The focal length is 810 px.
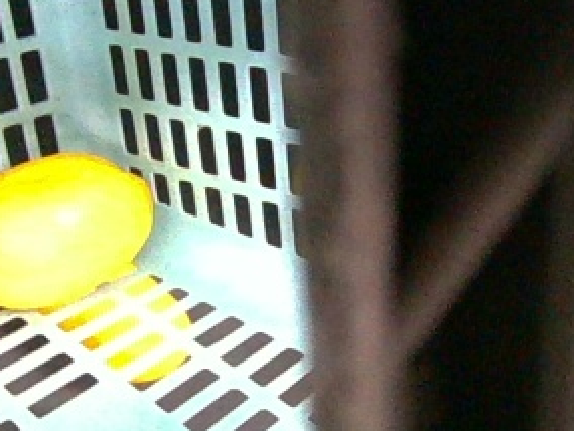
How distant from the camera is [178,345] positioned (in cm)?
30.2

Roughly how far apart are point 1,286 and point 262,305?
9.6 cm

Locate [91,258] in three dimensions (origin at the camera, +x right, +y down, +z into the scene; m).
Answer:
(-0.074, 0.016, 0.320)

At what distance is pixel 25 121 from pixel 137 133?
1.84 inches

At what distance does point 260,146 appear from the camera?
29.7 centimetres

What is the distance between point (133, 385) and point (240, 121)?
0.327ft

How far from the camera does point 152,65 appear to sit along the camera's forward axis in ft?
1.020

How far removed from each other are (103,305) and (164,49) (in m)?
0.102

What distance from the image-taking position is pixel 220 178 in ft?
1.031

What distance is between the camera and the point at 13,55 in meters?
0.326

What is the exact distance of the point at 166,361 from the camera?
29.6 cm

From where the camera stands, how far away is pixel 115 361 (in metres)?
0.298

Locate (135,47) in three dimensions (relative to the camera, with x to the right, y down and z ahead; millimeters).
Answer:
(-56, -64, 311)

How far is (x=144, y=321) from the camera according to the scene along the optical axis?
0.314 m

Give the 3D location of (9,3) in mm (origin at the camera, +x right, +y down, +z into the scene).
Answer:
(-105, -82, 319)

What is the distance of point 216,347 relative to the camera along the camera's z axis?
0.983 feet

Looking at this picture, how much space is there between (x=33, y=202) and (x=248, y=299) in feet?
0.284

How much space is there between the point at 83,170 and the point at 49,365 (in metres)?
0.075
